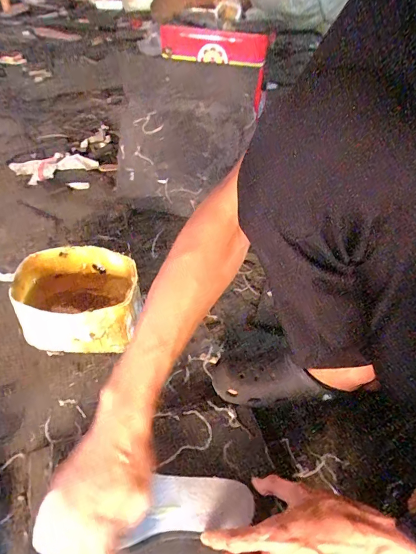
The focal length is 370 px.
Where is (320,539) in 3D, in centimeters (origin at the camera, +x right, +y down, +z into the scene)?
(10.9, 25.5, 36.3)

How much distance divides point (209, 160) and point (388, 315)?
0.525 m

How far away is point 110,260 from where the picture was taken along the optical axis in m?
0.637

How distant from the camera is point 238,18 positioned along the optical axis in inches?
34.02

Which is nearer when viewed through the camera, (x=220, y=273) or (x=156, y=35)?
(x=220, y=273)

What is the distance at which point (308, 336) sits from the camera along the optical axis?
0.653 metres

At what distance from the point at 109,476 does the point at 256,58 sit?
877 mm

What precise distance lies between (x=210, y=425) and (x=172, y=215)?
500 mm

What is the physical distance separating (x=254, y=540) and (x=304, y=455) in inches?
6.50

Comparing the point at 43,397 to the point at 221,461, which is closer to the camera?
the point at 221,461

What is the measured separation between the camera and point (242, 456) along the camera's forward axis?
515mm

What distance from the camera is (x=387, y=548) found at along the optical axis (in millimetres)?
349

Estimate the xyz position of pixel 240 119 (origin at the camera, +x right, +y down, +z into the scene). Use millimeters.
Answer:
(75, -363, 864)

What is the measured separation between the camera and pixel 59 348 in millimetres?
602

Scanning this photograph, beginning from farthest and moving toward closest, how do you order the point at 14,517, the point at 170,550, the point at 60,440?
the point at 60,440 > the point at 14,517 > the point at 170,550

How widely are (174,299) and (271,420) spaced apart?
0.262m

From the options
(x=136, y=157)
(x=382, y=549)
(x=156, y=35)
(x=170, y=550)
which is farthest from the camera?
(x=156, y=35)

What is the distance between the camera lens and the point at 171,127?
0.853 meters

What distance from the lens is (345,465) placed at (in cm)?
50.0

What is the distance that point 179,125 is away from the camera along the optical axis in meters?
0.829

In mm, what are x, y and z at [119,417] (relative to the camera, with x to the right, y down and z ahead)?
(-85, 134, 358)

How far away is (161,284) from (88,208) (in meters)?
0.557
